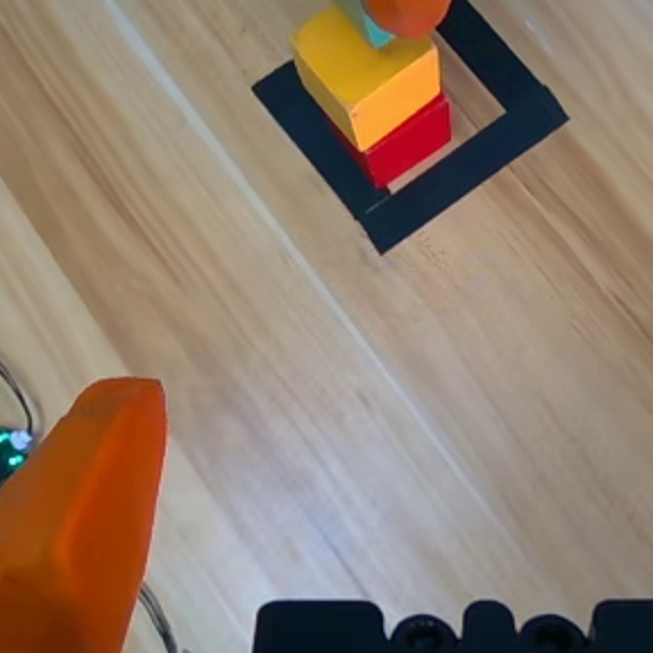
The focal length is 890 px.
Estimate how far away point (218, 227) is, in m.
0.398
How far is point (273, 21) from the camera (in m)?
0.412
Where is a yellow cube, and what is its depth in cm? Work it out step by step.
Pixel: (370, 89)
Endpoints: (327, 10), (409, 116)
Size in pixels = √((409 − 327)² + (116 − 10)²) = 134 px
Actual size ≈ 4.9 cm
Distance = focal length × actual size ÷ size in pixels = 890 × 4.9 ÷ 134 = 32.5 cm
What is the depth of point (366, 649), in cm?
8.0
